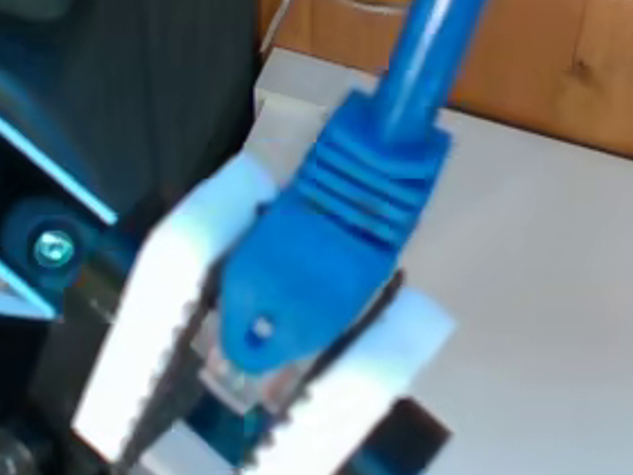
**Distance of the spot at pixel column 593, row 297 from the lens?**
about 1982 mm

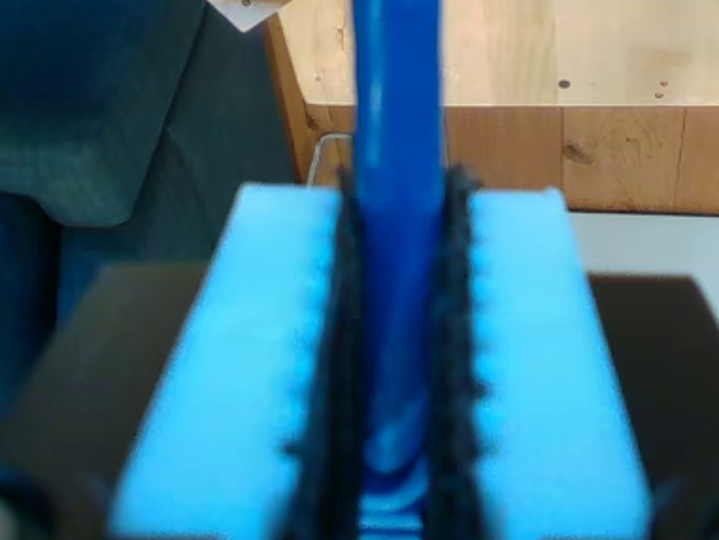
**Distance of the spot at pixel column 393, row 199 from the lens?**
about 103 mm

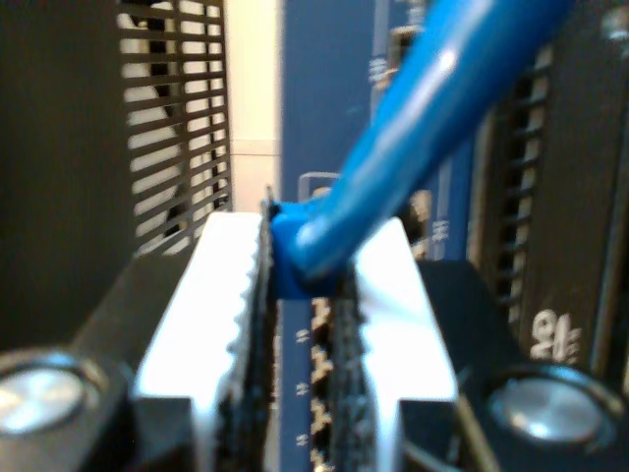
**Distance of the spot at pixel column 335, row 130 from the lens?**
about 136 mm

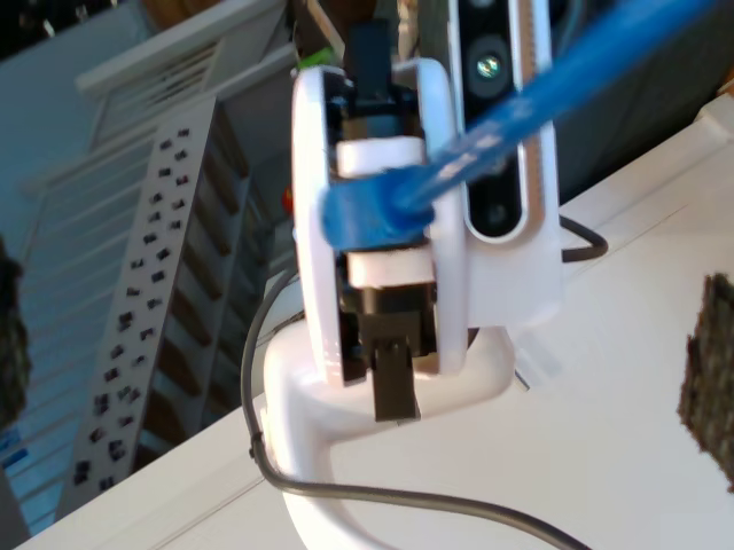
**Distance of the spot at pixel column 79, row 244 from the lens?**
about 2629 mm

